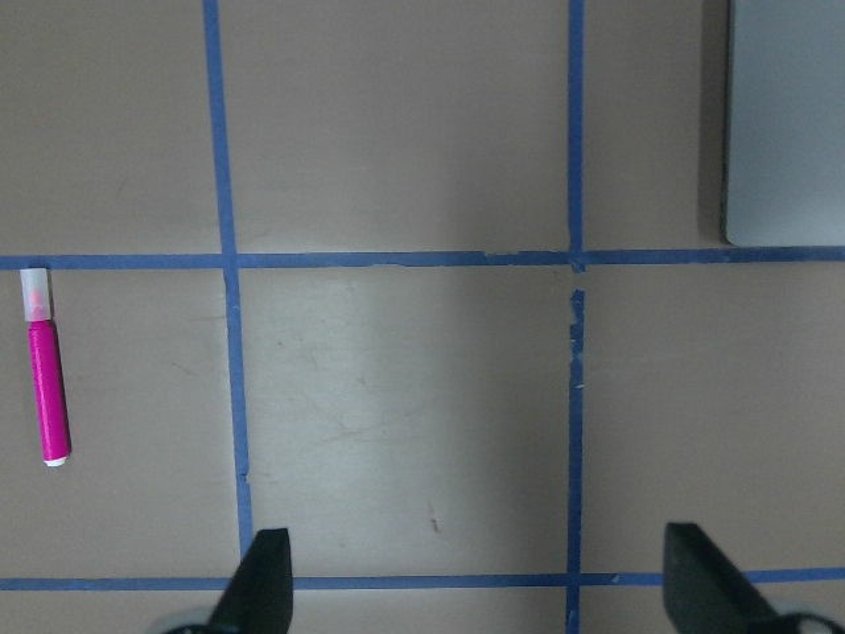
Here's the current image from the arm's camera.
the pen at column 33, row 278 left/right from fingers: 11.1 in to the left
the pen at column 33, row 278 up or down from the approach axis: up
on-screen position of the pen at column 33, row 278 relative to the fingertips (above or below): above
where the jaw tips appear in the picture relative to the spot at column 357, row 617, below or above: above
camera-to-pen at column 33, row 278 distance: 16.4 in
